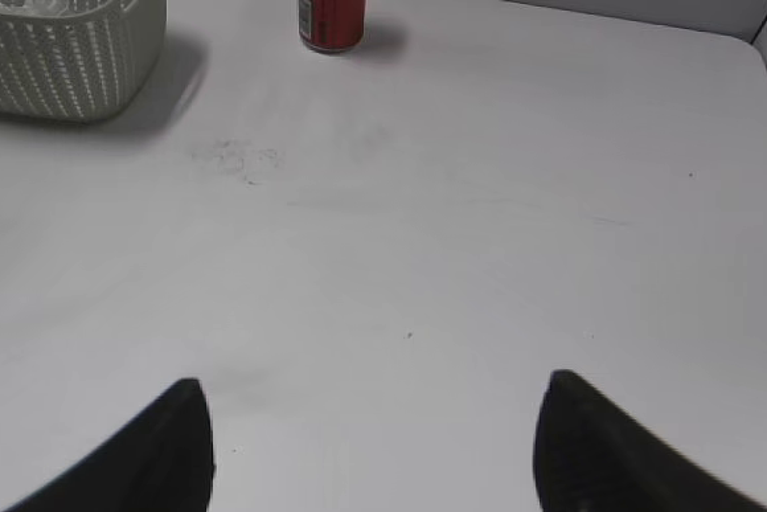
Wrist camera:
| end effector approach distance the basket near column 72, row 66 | 13.3 inches |
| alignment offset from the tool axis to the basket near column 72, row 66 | 7.3 inches to the left, 1.3 inches up |
